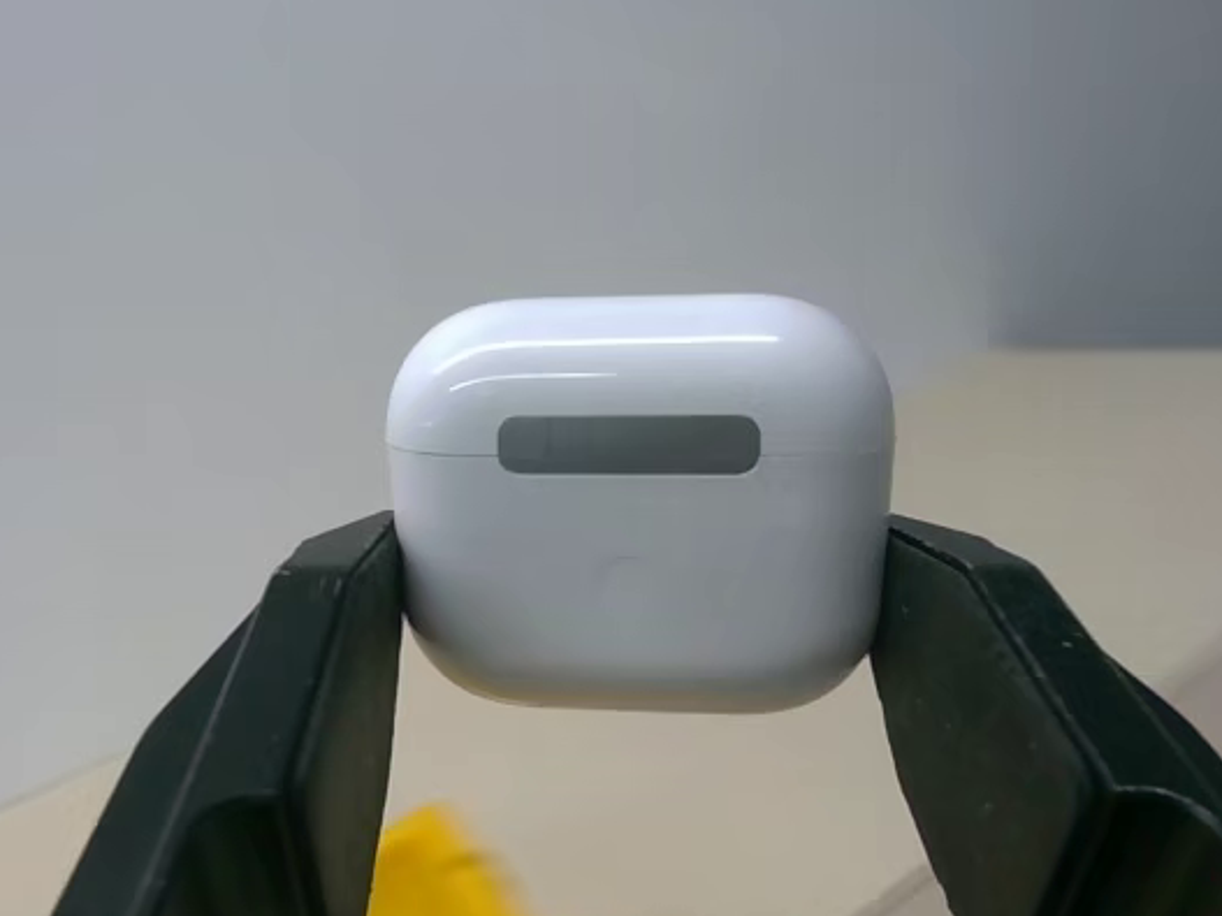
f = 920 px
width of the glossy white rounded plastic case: 1.9 inches.
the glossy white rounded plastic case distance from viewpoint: 3.4 inches.
